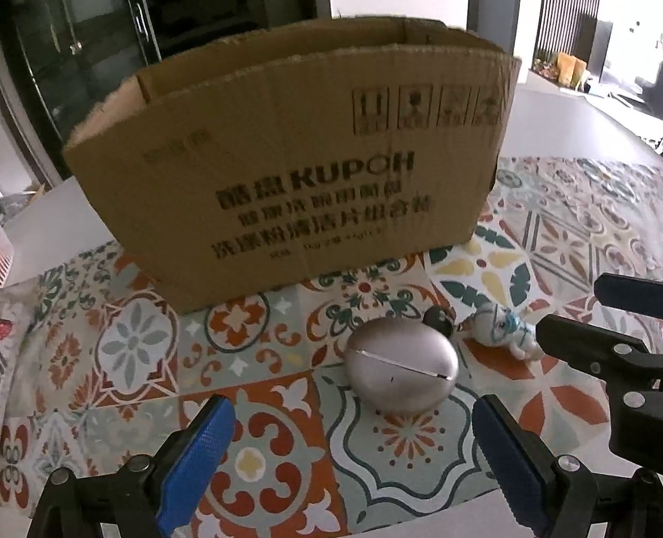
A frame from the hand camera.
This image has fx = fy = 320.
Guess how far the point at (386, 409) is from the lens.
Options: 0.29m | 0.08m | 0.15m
0.15m
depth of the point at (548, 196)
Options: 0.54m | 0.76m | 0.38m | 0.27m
0.27m
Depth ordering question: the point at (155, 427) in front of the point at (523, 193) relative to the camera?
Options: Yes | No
Yes
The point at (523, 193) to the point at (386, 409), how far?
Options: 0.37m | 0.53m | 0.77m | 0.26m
0.26m
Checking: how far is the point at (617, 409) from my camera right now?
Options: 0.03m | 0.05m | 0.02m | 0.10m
0.05m
